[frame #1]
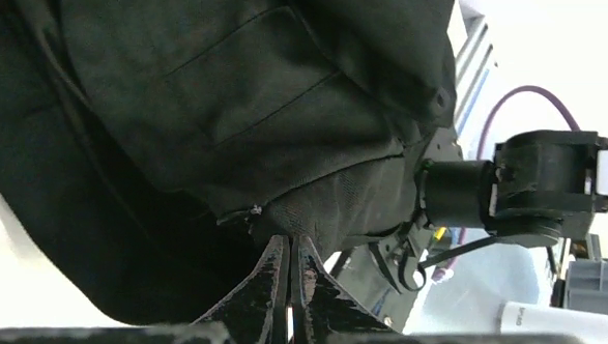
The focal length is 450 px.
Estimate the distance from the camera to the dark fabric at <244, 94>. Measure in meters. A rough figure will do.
0.21 metres

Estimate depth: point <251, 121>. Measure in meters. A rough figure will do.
0.21 metres

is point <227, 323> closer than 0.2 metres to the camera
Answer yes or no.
Yes

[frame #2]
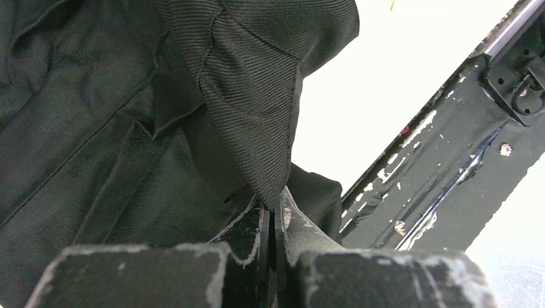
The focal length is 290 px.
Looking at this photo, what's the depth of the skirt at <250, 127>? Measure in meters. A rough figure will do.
0.12 metres

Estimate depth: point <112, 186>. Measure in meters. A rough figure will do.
0.22 metres

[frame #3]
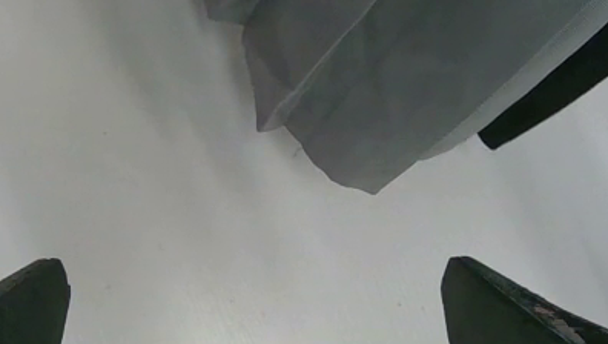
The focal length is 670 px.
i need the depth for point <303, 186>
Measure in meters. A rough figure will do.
0.49 metres

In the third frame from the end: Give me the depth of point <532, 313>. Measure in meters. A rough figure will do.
0.61 metres

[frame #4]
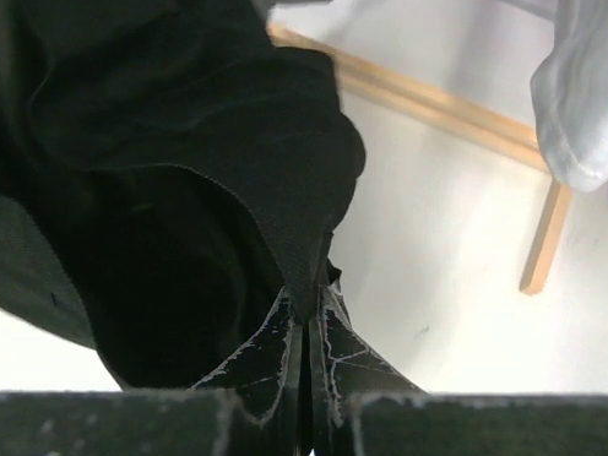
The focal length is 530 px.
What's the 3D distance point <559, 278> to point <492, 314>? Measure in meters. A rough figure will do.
0.08 metres

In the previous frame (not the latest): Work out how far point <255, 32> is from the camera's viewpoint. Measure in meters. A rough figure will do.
0.40 metres

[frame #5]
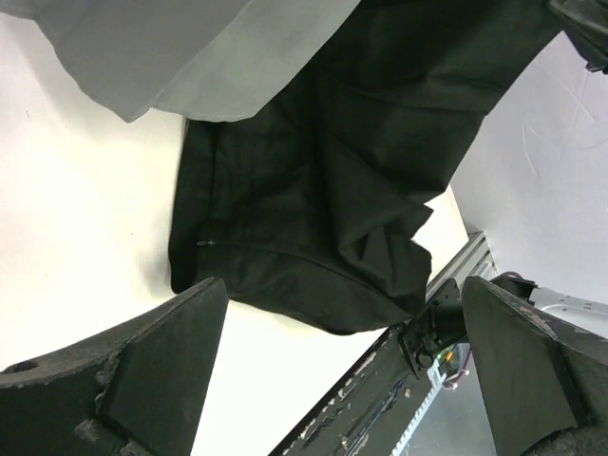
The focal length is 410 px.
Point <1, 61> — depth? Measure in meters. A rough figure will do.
0.30 metres

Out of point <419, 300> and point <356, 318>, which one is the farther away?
Point <419, 300>

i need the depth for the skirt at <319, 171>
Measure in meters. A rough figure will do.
0.42 metres

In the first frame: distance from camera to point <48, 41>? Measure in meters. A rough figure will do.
0.17 metres

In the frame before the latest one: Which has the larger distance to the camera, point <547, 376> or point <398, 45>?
Point <398, 45>

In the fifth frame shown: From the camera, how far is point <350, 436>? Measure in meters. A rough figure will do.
0.45 metres

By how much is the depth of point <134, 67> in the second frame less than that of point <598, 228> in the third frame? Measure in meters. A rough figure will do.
0.37 metres

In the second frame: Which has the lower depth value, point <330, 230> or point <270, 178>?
Point <270, 178>

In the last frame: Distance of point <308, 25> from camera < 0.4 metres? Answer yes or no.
Yes

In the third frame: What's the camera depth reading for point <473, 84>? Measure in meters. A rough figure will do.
0.29 metres

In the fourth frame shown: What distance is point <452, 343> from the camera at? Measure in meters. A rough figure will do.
0.48 metres

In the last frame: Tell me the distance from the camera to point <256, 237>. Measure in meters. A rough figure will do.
0.36 metres

